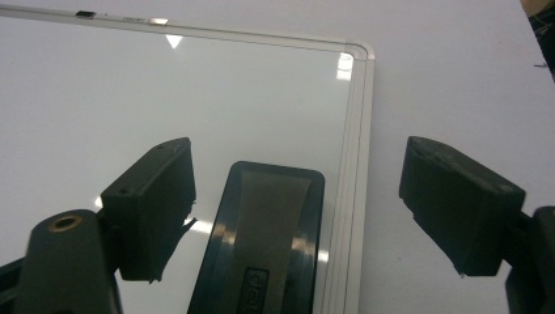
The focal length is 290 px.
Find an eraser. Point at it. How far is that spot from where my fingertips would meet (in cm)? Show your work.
Where the fingertips would meet: at (299, 173), depth ≈ 11.2 cm
Eraser: at (266, 236), depth ≈ 13.0 cm
Ahead = object depth - fingertip depth = 13.0 - 11.2 = 1.8 cm
Right of the fingertips ≈ -1.4 cm
Down from the fingertips ≈ 3.0 cm
Total distance = √(ahead² + right² + down²) = √(1.8² + (-1.4)² + 3.0²) = 3.8 cm
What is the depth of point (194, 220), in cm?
16.6
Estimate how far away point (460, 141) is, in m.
0.197
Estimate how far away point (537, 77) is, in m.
0.229
